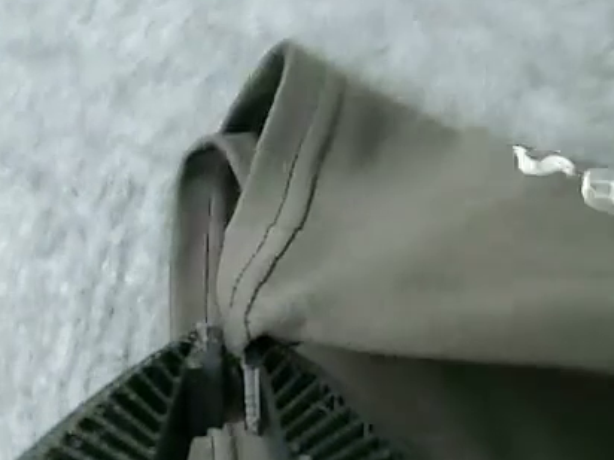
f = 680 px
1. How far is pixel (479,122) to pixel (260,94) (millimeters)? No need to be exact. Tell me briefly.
roughly 68 mm
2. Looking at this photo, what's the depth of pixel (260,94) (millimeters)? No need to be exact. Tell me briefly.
Maybe 190 mm.
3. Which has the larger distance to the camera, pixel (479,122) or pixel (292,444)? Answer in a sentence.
That would be pixel (479,122).
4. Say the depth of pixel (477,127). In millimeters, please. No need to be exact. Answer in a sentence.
It's 204 mm away.
